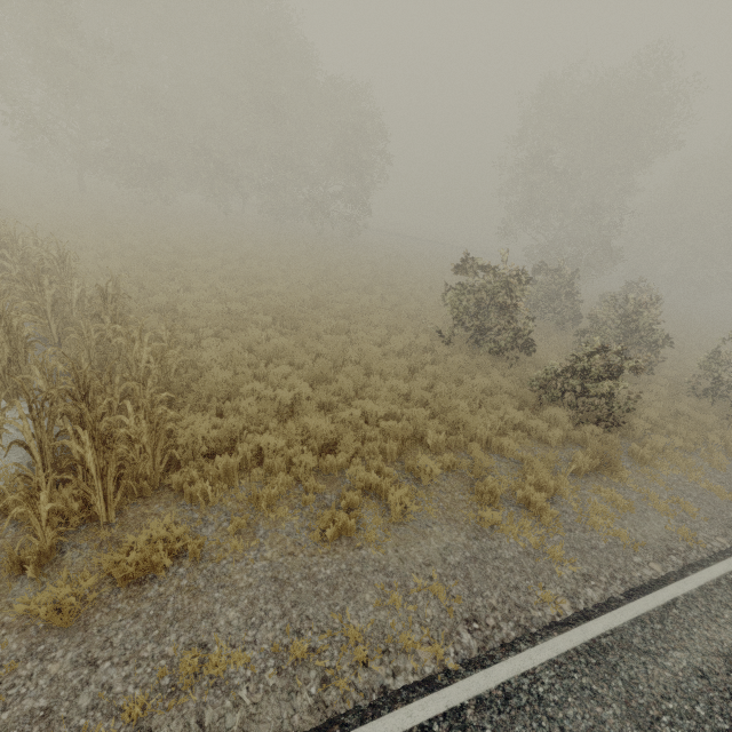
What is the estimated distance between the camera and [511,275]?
12891mm

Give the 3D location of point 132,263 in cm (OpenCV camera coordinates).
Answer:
(-948, -415, 1483)

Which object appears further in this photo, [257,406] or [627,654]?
[257,406]

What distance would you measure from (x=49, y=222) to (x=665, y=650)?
83.1 ft

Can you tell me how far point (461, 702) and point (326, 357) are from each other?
810 cm

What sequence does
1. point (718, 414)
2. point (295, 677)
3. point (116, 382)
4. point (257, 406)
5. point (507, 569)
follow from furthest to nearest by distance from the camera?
point (718, 414), point (257, 406), point (116, 382), point (507, 569), point (295, 677)

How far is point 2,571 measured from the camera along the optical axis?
4043 mm

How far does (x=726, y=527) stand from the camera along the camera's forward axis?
7707 millimetres

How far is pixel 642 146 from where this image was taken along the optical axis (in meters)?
26.7

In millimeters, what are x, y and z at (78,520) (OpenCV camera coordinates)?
(-3512, 1892, 4469)

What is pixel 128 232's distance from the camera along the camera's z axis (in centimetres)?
1902

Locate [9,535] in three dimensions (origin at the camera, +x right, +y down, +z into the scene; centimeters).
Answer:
(-437, 208, 449)

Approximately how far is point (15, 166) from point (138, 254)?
1095 inches

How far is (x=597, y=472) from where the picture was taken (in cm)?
852

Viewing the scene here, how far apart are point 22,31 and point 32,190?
881 cm

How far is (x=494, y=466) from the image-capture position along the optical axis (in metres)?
7.94

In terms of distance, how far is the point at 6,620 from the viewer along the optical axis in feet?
12.3

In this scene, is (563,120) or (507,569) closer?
(507,569)

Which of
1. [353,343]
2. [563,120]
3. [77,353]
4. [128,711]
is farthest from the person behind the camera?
[563,120]

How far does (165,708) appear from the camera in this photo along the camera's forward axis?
340 cm

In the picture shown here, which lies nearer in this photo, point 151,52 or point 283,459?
point 283,459

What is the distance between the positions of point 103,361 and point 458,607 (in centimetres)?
852
